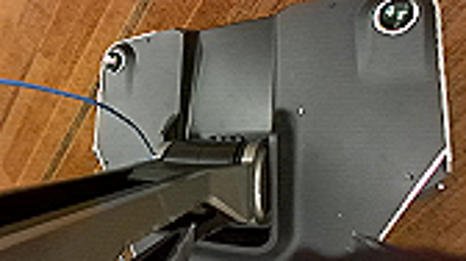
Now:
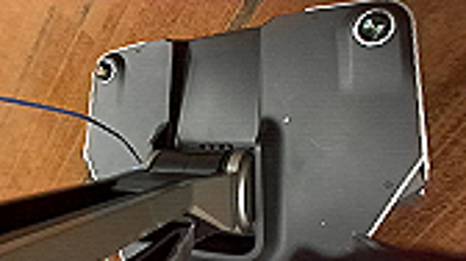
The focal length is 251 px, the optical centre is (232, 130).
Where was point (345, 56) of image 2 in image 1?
[364, 45]
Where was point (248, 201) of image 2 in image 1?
[264, 193]
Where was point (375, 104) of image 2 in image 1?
[395, 94]
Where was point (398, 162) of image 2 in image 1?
[418, 154]
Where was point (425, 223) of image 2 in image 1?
[439, 217]
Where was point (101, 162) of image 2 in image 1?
[110, 152]
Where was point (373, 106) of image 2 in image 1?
[393, 97]
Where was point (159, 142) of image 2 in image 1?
[170, 134]
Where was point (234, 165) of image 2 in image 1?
[249, 156]
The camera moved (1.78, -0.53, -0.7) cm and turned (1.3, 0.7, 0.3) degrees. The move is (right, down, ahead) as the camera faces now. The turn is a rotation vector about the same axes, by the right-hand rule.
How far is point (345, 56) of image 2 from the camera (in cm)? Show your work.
In image 1: (364, 45)
Lens distortion: small
With the camera's turn undone = (364, 45) rotated by (-1.3, -0.7, -0.3) degrees = (359, 51)
Disparity in x = 359 - 345 = 14 px
Pixels from centre = 359 - 232 = 127 px
Depth = (focal length × move right - pixels from centre × move ahead) / disparity = (251 × 1.78 - 127 × (-0.7)) / 14 = (446.78 - (-88.9)) / 14 = 535.68 / 14 = 38.3 cm
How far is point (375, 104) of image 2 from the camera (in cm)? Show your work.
In image 1: (395, 94)
Lens distortion: small
With the camera's turn undone = (395, 94) rotated by (-1.3, -0.7, -0.3) degrees = (390, 99)
Disparity in x = 390 - 375 = 15 px
Pixels from centre = 390 - 232 = 158 px
Depth = (focal length × move right - pixels from centre × move ahead) / disparity = (251 × 1.78 - 158 × (-0.7)) / 15 = (446.78 - (-110.6)) / 15 = 557.38 / 15 = 37.2 cm
